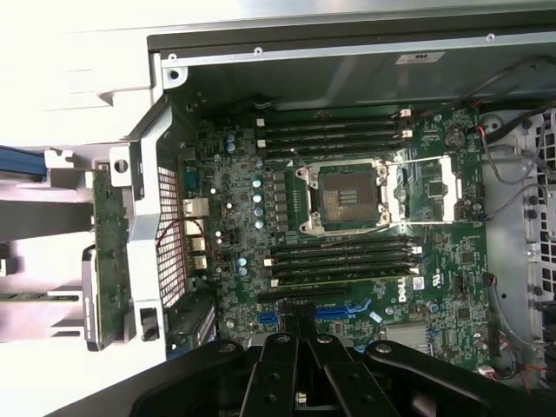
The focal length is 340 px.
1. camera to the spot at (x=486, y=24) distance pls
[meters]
Estimated at 0.203 meters.
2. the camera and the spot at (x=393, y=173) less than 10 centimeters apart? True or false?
false
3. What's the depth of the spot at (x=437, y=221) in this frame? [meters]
Approximately 0.348 meters.
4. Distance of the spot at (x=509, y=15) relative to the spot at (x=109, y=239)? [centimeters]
Just about 33.7 centimeters.
